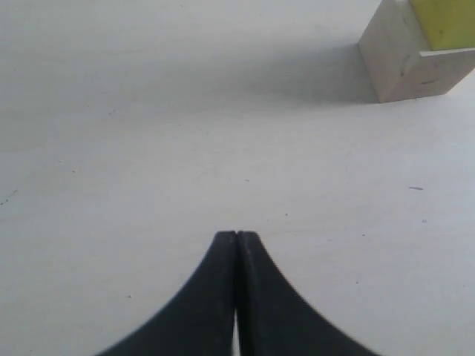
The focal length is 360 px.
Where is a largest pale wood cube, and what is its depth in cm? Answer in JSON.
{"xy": [406, 70], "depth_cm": 34.4}
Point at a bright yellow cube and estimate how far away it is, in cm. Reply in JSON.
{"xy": [447, 20], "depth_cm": 29.8}
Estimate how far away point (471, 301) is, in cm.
32.7
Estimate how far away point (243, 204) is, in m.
0.342
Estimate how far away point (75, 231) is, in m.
0.320
